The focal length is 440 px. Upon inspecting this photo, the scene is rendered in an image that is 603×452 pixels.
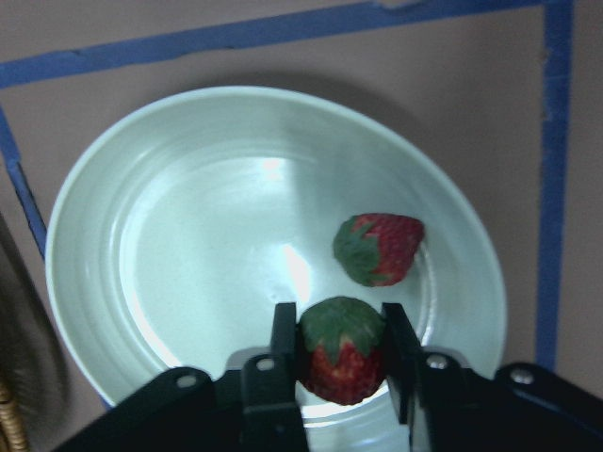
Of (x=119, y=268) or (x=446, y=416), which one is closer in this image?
(x=446, y=416)

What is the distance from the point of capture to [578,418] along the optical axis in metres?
0.092

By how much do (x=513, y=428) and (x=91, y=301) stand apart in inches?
7.45

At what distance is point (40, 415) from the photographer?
27.1 centimetres

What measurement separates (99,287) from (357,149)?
0.458 feet

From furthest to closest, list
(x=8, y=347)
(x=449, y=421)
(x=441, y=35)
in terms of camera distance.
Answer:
(x=8, y=347), (x=441, y=35), (x=449, y=421)

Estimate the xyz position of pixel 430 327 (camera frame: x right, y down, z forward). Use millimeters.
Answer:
(55, 47, 202)

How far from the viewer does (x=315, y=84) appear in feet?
0.579

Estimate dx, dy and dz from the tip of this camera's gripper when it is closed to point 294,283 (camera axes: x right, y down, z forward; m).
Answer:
(-0.018, -0.011, 0.049)

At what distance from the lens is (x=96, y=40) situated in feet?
0.591

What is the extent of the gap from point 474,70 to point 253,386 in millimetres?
138

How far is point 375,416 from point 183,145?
16.1 cm

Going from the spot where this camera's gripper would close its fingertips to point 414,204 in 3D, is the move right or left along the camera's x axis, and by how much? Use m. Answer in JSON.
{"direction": "right", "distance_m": 0.031}

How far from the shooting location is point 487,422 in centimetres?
8.9

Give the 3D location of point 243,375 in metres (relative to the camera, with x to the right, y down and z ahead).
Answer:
(-0.016, 0.037, 0.109)

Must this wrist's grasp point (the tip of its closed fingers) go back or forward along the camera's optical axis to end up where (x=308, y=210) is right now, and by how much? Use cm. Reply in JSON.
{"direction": "forward", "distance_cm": 3.4}

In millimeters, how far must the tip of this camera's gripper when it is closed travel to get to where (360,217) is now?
44

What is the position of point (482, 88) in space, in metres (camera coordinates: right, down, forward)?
(0.067, -0.052, 0.169)

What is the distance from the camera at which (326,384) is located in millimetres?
131

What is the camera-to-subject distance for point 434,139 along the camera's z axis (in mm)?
179

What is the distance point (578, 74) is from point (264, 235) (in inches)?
5.52

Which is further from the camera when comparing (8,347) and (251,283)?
(8,347)

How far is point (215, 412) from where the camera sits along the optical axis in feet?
0.339

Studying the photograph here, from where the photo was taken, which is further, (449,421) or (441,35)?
(441,35)

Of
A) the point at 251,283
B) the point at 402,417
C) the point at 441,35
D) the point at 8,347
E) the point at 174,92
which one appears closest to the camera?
the point at 402,417

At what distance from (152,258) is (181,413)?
12.6cm

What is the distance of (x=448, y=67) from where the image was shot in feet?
0.551
